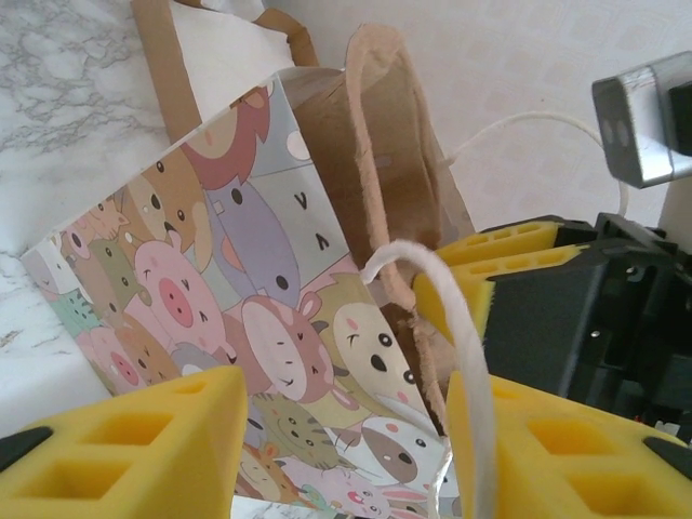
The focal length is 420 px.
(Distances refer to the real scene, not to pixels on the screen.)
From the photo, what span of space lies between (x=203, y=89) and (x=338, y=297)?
0.357m

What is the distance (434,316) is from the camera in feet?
0.545

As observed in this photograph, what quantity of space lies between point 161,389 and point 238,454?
0.080 ft

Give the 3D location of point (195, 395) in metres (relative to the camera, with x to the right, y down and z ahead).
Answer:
(-0.027, 0.025, 0.076)

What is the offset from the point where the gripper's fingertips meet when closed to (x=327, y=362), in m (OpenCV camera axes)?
(-0.008, 0.011, 0.069)

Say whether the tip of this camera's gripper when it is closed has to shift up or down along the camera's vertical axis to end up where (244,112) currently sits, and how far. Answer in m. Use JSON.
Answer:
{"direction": "up", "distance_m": 0.074}

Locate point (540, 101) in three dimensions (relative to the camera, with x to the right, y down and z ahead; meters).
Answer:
(0.234, -0.187, 0.503)

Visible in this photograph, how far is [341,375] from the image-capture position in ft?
0.540

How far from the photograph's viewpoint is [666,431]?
0.463 ft

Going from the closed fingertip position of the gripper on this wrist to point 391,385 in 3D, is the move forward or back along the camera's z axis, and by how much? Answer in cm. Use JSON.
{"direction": "forward", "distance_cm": 5.9}

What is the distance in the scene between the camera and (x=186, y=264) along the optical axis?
18.3 cm

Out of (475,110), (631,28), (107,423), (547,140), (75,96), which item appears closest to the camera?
(107,423)

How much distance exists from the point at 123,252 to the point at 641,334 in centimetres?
22.1

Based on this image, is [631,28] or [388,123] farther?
[631,28]

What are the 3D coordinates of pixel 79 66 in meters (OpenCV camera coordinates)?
(-0.228, -0.164, 0.360)

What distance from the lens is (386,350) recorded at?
14.7 centimetres

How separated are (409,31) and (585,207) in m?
0.320

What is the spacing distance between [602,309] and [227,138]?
139 millimetres

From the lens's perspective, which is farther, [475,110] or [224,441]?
[475,110]

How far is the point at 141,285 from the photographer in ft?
0.705

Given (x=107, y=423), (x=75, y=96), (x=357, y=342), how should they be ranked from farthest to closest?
(x=75, y=96) > (x=357, y=342) > (x=107, y=423)

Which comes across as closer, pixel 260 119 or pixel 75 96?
pixel 260 119

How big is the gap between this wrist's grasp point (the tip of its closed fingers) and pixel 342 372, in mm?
69

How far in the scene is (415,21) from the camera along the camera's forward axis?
0.551m

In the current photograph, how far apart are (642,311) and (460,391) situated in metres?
0.096

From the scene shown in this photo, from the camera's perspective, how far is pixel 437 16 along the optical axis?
21.13 inches

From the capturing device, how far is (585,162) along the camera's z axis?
496 millimetres
